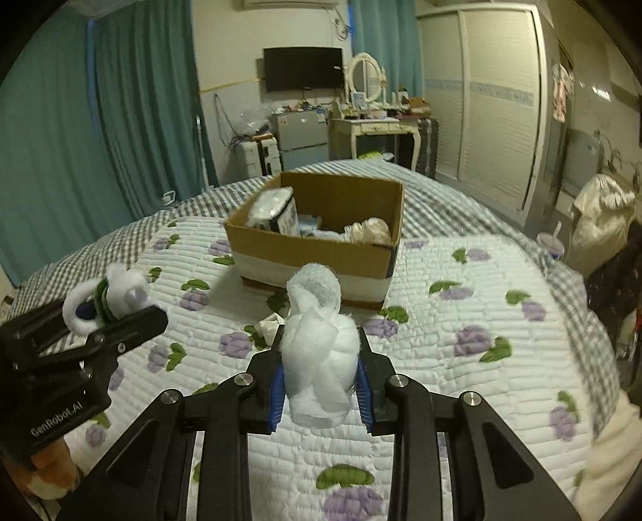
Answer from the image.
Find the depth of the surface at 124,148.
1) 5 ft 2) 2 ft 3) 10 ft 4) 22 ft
1)
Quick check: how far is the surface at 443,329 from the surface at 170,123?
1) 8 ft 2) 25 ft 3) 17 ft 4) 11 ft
1)
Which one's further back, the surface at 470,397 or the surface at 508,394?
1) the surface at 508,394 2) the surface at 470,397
1)
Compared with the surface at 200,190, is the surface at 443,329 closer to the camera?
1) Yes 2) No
1)
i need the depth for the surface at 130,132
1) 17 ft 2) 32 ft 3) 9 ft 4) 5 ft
4)
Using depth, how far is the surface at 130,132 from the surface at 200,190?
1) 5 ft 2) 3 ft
2)
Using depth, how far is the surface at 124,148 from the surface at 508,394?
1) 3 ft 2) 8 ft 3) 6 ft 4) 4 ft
2)
